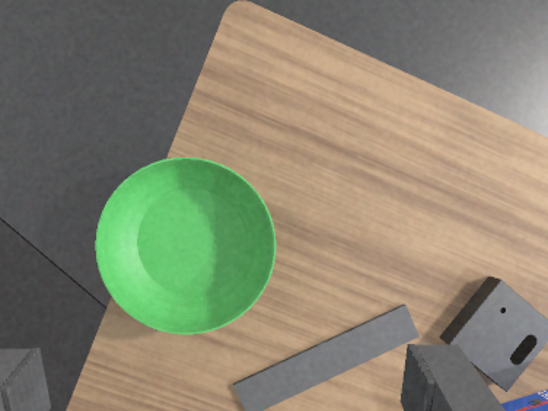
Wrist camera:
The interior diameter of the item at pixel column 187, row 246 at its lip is 0.116 meters.
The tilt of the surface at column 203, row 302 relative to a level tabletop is 42°.
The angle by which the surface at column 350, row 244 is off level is 0°.
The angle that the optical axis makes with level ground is 85°.
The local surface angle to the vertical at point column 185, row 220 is 90°.
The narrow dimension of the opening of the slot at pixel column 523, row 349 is 0.011 meters.
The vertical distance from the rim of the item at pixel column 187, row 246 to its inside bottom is 0.031 meters.
